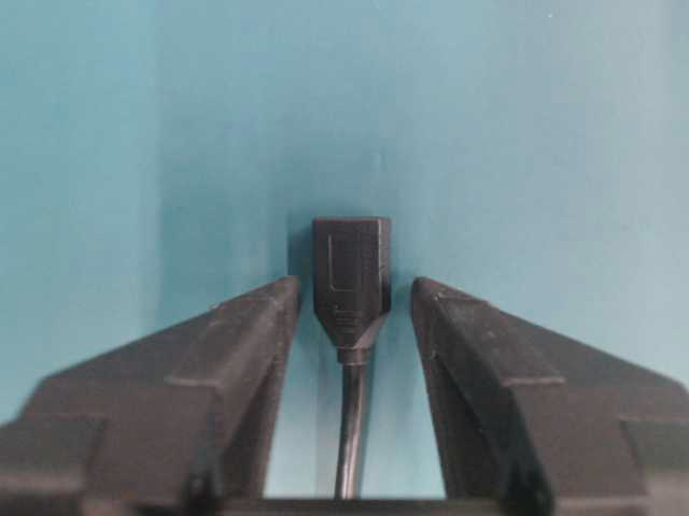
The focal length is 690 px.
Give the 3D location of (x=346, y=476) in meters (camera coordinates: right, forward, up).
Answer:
(0.003, 0.166, -0.054)

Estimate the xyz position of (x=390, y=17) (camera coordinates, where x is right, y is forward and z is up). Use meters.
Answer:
(0.014, 0.161, 0.056)

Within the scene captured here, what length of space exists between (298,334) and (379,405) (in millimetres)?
27

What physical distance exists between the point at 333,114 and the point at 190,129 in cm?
3.5

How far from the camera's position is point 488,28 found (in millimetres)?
160

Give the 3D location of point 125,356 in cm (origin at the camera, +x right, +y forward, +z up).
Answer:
(-2.8, 9.3, -1.4)

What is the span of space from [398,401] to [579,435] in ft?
0.320

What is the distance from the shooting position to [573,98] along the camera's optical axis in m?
0.161

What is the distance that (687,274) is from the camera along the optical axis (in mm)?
163

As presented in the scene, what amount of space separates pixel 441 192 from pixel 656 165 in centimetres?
5.1

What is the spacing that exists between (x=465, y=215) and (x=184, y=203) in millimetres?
68

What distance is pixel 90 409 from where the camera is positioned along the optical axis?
77mm

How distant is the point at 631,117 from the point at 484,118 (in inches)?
1.35

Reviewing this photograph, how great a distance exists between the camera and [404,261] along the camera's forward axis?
0.166 meters

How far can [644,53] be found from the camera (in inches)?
6.28

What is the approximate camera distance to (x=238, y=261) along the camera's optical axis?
168 mm

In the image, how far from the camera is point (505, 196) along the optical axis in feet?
0.537

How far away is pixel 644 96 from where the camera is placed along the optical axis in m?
0.160
